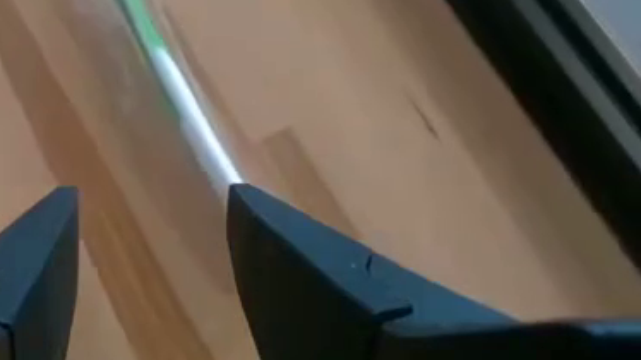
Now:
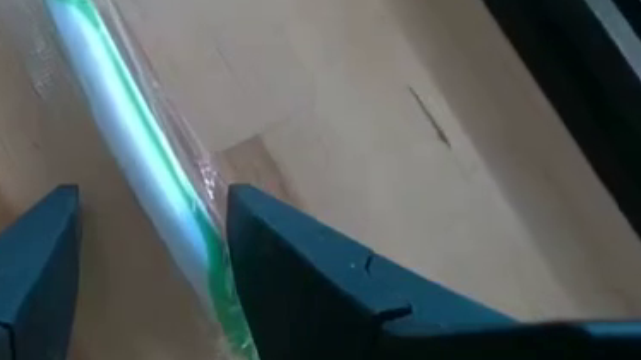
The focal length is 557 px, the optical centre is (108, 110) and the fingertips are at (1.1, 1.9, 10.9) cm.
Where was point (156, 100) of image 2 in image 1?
[209, 99]
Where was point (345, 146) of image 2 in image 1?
[354, 138]
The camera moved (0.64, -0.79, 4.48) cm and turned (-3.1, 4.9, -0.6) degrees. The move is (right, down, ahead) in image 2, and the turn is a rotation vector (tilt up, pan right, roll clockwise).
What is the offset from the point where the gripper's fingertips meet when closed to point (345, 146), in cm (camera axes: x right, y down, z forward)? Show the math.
Same point in image 1: (354, 138)
Lens distortion: small
With the camera's turn undone = (354, 138) rotated by (3.1, -4.9, 0.6) degrees = (299, 110)
Shift in x = 299 - 345 = -46 px
Pixels from centre = 299 - 108 = 191 px
Depth = (focal length · move right - pixels from centre · move ahead) / shift = (557 · 0.64 - 191 · 4.48) / (-46) = (356.48 - 855.68) / (-46) = -499.2 / (-46) = 10.9 cm
Right of the camera = (x - centre x) · depth / focal length = (345 - 108) · 10.9 / 557 = 4.6 cm
Down from the camera = (y - centre y) · depth / focal length = (146 - 110) · 10.9 / 557 = 0.7 cm
From the fingertips = (right, down, depth) - fingertips = (4.6, 0.7, 10.9) - (1.1, 1.9, 10.9) = (3.5, -1.2, 0.0) cm
Is that point where the fingertips would close? maybe
